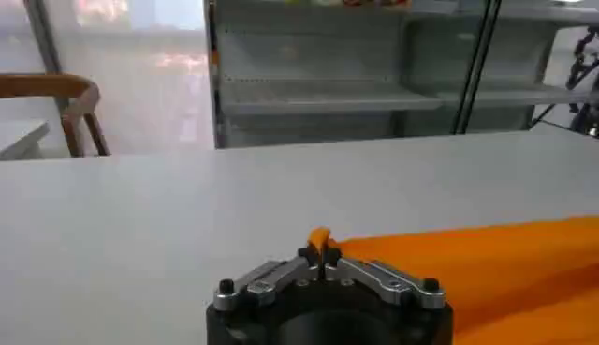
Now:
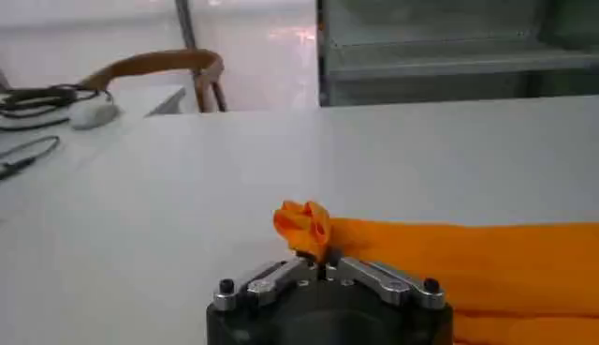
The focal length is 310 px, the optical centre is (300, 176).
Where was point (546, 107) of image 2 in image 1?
[421, 146]
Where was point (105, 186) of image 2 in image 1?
out of view
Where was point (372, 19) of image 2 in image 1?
[263, 56]
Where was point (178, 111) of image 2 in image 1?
[38, 152]
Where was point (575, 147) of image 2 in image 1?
[450, 183]
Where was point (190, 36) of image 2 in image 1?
[52, 57]
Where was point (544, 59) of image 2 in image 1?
[407, 101]
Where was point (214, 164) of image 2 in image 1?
[99, 225]
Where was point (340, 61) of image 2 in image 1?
[235, 96]
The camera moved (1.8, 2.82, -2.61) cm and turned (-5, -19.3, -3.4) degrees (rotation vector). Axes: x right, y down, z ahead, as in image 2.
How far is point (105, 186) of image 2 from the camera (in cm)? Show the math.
In image 1: out of view, so can't triangulate
Estimated depth ≈ 39.5 cm
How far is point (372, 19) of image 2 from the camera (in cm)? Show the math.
In image 1: (263, 56)
Lens distortion: small
Corrected for the turn = (263, 56) rotated by (5, 19.3, 3.4) degrees = (378, 22)
Parallax in x = 378 - 372 = 6 px, too small to triangulate
Estimated depth ≈ 133.2 cm
